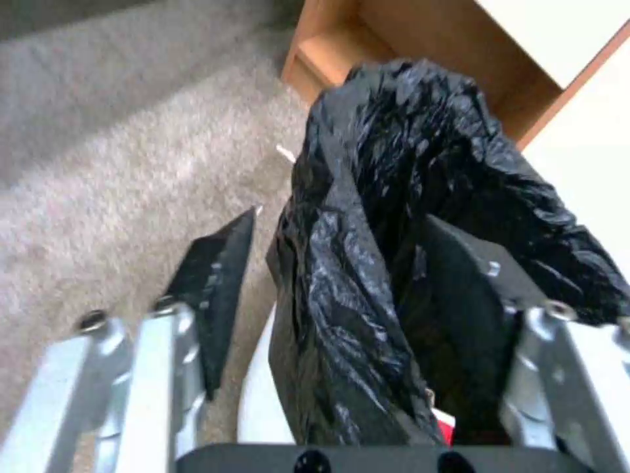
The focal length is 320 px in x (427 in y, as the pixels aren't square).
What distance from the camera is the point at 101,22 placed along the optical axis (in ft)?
1.65

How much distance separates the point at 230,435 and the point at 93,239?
22.5cm

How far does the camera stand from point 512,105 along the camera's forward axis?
644 millimetres

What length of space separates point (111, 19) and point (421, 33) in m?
0.65

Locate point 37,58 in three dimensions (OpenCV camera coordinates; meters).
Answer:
(-0.372, -0.179, 0.426)

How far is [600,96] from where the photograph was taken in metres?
0.70

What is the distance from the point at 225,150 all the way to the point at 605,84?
2.641ft

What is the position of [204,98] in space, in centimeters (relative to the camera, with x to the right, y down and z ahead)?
(-18.3, -17.1, 53.1)

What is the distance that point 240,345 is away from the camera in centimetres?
38.2

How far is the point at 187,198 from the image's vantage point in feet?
1.43

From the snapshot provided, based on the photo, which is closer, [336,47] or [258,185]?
[258,185]

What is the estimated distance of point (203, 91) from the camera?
0.54 m

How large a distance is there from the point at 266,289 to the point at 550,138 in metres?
0.78

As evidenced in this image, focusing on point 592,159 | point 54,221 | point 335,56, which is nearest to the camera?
point 54,221

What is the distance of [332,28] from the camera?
2.286ft

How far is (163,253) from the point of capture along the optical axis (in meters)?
0.39

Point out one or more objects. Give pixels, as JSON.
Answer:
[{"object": "black bag", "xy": [426, 163]}]
